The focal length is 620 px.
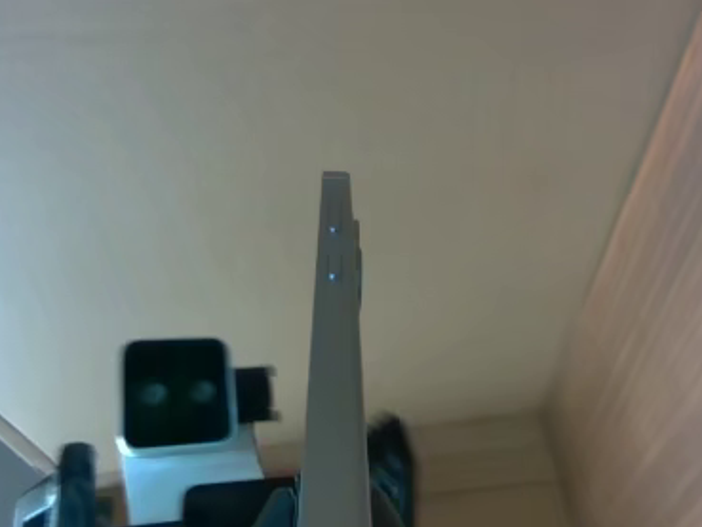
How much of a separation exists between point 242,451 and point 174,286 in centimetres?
43.3

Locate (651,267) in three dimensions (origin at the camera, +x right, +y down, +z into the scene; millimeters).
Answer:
(269, 4, 560)

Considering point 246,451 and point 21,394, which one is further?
point 21,394

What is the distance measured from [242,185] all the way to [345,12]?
0.576 feet

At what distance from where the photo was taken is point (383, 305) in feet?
2.283

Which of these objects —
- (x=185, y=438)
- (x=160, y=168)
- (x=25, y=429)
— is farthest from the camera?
(x=25, y=429)

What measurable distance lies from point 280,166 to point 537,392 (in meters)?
0.589

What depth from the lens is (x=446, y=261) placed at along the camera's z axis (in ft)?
2.114

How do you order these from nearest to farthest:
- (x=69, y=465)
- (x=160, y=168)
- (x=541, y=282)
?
1. (x=69, y=465)
2. (x=160, y=168)
3. (x=541, y=282)

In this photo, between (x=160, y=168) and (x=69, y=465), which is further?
(x=160, y=168)

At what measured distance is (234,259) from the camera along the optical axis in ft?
1.987

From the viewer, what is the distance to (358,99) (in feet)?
1.560

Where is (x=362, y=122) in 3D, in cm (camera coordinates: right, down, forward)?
(0.9, -11.0, 49.2)

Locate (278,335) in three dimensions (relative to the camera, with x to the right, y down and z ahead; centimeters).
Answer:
(-8.6, 8.6, 72.3)

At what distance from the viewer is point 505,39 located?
1.471ft

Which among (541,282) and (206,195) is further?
(541,282)

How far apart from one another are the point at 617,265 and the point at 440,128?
0.260 meters

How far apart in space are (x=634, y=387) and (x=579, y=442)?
0.724ft

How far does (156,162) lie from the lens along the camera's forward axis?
50.1cm

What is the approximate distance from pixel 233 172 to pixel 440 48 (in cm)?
19.2

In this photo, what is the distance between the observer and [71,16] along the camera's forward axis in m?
0.400

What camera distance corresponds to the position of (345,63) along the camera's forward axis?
17.68 inches

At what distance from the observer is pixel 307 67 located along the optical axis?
1.471 feet
